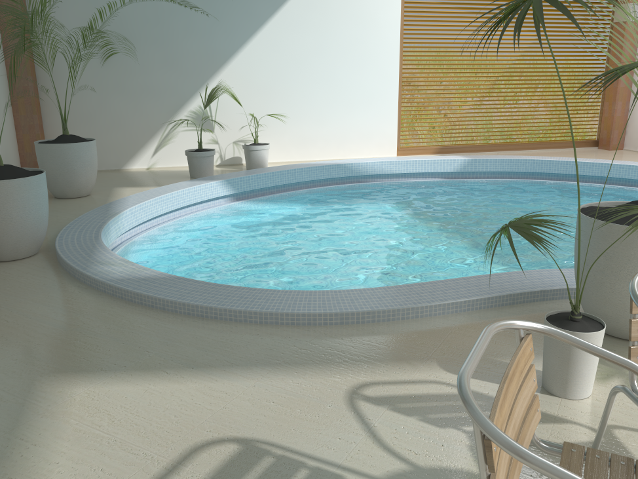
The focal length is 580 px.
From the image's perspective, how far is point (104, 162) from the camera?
28.3 feet

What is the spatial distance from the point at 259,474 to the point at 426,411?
769 mm

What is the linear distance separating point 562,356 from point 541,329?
40.2 inches

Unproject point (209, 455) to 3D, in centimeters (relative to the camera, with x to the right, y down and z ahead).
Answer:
(-41, 81, 216)

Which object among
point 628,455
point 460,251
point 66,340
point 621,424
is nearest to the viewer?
point 628,455

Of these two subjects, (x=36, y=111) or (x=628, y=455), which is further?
(x=36, y=111)

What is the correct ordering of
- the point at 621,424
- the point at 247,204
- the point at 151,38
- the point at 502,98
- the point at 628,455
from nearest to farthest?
the point at 628,455 < the point at 621,424 < the point at 247,204 < the point at 151,38 < the point at 502,98

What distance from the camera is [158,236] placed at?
611 cm

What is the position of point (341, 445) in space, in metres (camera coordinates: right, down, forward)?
(0.09, 0.79, 2.21)

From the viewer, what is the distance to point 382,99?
9.47 meters

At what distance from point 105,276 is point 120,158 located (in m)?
5.23

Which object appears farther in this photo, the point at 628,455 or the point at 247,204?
the point at 247,204

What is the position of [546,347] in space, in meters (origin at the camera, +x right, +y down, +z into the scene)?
(1.00, 0.47, 2.54)

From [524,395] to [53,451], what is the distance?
5.69ft

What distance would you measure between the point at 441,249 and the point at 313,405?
3.36 metres

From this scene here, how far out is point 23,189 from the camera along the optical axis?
432 centimetres

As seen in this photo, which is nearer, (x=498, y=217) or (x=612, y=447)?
(x=612, y=447)

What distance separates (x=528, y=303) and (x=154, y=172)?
6319mm

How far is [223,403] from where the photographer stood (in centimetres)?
251

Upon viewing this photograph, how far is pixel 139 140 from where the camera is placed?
867cm

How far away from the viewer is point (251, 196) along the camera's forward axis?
798 cm

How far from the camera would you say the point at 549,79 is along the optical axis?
419 inches

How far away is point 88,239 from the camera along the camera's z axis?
15.6ft
